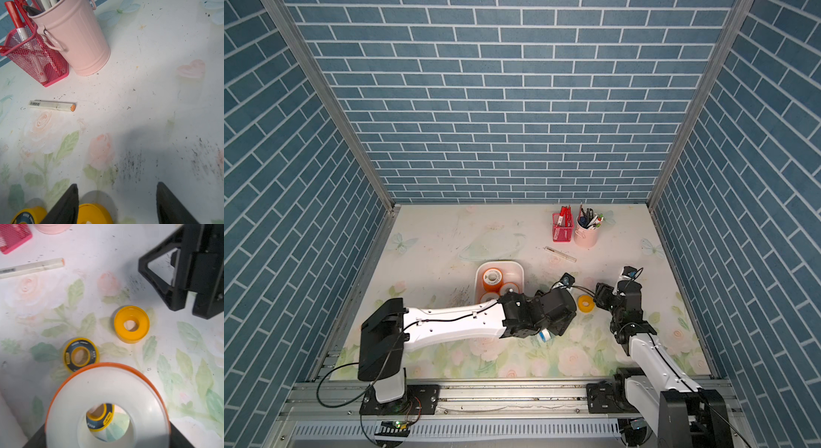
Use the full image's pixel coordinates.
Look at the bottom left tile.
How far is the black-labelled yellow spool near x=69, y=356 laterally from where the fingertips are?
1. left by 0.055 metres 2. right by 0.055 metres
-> 1
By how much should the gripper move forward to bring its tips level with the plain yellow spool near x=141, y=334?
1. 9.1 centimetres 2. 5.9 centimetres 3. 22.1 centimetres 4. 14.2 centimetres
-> 4
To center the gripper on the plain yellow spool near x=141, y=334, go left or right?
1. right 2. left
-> 1
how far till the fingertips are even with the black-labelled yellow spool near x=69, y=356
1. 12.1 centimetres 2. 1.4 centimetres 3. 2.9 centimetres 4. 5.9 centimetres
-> 1
